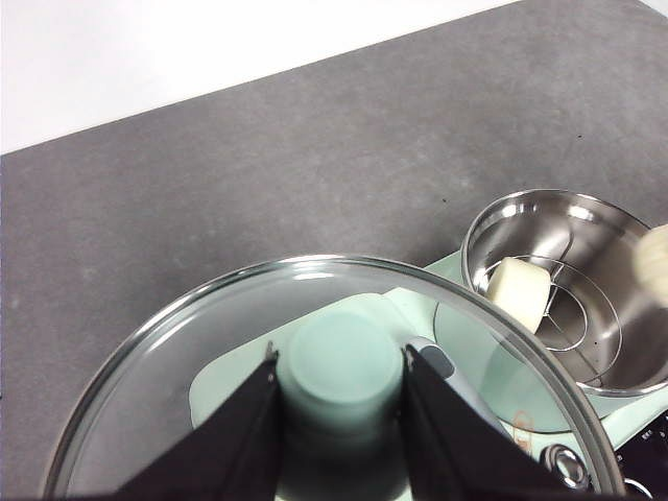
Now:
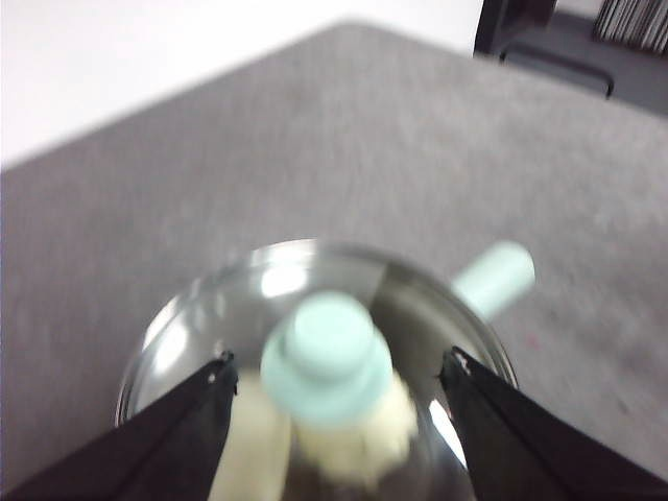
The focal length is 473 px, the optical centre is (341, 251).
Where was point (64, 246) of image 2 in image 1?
[346, 141]
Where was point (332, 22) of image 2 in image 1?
out of view
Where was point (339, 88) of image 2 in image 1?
[574, 56]
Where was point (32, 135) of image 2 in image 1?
[327, 47]
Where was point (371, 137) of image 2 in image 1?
[595, 109]
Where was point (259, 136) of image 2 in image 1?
[497, 86]
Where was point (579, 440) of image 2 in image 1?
on the gripper
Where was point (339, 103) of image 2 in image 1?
[572, 71]
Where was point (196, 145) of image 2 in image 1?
[445, 83]
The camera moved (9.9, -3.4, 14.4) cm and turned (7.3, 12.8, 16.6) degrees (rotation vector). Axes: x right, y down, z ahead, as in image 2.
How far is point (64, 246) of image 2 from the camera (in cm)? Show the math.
In image 1: (346, 141)
Lens distortion: small
With the camera's turn undone = (346, 141) rotated by (-7.3, -12.8, -16.6) degrees = (218, 219)
Shift in x = 218 - 64 = 154 px
Pixels from centre = 218 - 341 = -123 px
Depth = (focal length × move right - pixels from centre × move ahead) / shift = (473 × 9.9 - (-123) × 14.4) / 154 = (4682.7 - (-1771.2)) / 154 = 6453.9 / 154 = 41.9 cm
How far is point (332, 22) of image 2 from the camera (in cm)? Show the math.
In image 1: out of view, so can't triangulate
Depth ≈ 80.6 cm
